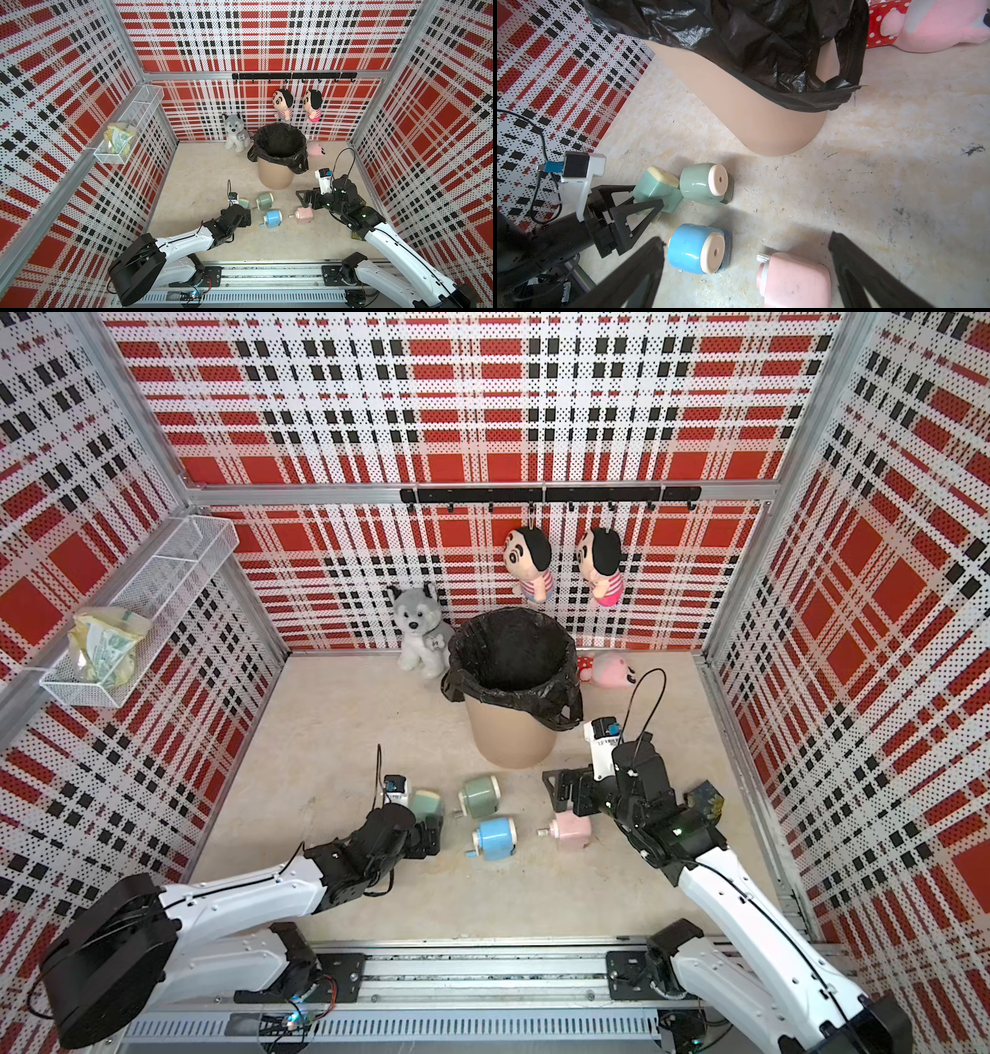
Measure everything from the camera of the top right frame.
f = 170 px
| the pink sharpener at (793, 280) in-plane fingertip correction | 51 mm to the right, 109 mm down |
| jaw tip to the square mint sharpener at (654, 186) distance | 279 mm |
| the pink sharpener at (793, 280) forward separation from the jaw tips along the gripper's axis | 45 mm |
